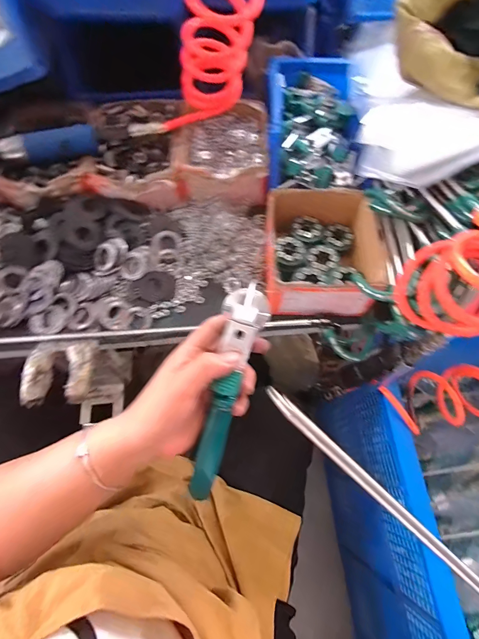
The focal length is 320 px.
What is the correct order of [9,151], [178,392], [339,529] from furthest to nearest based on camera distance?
[339,529] → [9,151] → [178,392]

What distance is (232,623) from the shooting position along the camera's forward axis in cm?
27.6

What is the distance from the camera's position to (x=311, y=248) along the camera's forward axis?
1.489 feet

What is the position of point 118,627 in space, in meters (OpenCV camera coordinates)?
(-0.080, 0.205, 0.216)

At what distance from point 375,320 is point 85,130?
484 mm

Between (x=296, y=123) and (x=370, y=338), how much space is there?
13.50 inches

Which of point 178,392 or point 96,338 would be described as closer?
point 178,392

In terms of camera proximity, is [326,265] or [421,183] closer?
[421,183]

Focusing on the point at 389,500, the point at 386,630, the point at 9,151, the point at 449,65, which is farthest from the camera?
the point at 386,630

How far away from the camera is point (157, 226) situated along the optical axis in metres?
0.48

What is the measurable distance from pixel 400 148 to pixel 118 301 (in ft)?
1.32

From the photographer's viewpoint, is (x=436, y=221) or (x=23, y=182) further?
(x=23, y=182)

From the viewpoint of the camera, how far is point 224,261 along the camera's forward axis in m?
0.46

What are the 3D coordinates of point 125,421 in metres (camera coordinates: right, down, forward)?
(-0.096, 0.087, 0.275)

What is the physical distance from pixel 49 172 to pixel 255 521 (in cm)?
58.2

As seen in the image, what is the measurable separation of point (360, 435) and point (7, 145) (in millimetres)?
750

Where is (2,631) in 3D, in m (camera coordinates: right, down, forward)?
(-0.141, 0.185, 0.193)

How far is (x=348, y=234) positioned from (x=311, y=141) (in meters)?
0.16

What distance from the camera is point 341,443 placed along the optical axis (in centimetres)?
71.2

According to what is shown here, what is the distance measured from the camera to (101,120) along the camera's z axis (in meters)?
0.50

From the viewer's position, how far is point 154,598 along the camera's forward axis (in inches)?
9.58

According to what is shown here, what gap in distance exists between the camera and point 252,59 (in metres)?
0.54

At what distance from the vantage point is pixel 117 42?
576 mm
